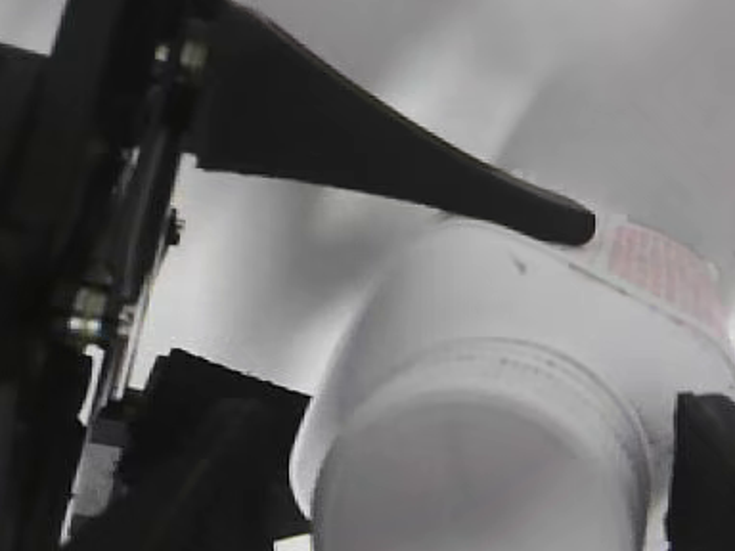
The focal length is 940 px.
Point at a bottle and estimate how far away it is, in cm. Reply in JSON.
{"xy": [483, 460], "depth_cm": 10.5}
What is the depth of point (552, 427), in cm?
10.4
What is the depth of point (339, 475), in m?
0.110
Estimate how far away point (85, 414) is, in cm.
16.7
